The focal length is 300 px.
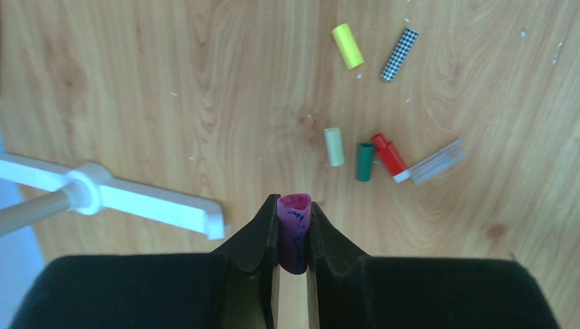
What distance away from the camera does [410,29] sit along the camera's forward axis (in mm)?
194

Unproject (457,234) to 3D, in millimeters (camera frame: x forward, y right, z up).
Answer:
(240, 133, -54)

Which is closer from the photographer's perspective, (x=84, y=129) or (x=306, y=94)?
(x=306, y=94)

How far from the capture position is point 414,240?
0.26 metres

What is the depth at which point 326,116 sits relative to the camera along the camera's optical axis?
24.1cm

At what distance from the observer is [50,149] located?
371 millimetres

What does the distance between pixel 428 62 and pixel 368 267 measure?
0.679ft

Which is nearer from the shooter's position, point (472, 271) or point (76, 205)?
point (472, 271)

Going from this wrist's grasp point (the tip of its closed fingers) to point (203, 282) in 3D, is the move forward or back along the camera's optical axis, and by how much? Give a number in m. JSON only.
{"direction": "back", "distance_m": 0.115}

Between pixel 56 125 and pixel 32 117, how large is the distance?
39mm

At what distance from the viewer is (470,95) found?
0.665ft

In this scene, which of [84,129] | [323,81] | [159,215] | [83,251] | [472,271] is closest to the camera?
[472,271]

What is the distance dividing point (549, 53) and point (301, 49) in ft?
0.53

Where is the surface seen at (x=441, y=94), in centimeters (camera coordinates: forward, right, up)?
(20.8, 10.4, 5.2)

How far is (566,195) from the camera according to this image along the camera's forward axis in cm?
20.5

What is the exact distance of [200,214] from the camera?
0.976 ft

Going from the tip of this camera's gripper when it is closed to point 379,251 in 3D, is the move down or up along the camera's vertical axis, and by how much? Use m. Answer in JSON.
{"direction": "down", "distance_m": 0.059}

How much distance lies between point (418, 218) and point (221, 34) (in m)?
0.23

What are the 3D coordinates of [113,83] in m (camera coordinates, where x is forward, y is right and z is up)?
(0.301, -0.187, 0.086)

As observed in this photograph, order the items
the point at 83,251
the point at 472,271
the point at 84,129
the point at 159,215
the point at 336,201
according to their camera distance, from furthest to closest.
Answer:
the point at 83,251, the point at 84,129, the point at 159,215, the point at 336,201, the point at 472,271

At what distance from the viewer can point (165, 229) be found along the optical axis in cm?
35.4

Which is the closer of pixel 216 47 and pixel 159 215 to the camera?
pixel 216 47

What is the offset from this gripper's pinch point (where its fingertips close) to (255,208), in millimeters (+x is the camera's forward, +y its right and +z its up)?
(150, -39, -23)

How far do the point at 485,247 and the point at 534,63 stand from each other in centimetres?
14.0

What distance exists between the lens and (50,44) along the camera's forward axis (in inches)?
12.18

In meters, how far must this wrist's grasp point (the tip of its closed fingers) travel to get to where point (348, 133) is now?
0.11

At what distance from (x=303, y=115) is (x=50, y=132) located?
1.079ft
